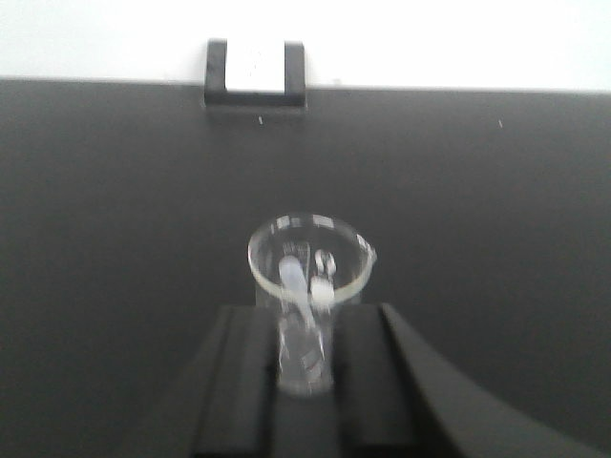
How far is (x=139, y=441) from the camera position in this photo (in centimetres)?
7.0

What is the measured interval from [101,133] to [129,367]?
1.246 ft

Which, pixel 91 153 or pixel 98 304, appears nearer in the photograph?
pixel 98 304

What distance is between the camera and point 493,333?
1.215 feet

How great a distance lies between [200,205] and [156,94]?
305mm

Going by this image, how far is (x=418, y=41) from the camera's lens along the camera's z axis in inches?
28.94

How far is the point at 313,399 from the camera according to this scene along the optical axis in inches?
13.24

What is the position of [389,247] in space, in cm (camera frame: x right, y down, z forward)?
(8.1, 3.2, 45.0)

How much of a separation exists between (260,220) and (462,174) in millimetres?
255

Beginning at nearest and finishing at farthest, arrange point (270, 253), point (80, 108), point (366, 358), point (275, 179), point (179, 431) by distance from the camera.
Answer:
point (179, 431) → point (366, 358) → point (270, 253) → point (275, 179) → point (80, 108)

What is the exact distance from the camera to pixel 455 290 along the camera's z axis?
406 millimetres

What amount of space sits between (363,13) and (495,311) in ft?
1.643

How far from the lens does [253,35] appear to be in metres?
0.721

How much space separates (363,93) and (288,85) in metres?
0.132

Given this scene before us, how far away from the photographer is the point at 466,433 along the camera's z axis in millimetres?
71

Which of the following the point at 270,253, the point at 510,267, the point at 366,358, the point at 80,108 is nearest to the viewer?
the point at 366,358

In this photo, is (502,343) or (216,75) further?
(216,75)

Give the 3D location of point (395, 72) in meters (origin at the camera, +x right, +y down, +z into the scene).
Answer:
(0.145, -0.229, 0.763)

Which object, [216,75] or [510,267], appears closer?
[510,267]

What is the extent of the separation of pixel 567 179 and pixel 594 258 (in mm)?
147

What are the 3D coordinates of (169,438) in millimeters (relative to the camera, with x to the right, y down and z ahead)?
(-20, 34, 71)

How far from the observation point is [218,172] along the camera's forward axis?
0.549m

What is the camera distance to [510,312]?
38.8 cm
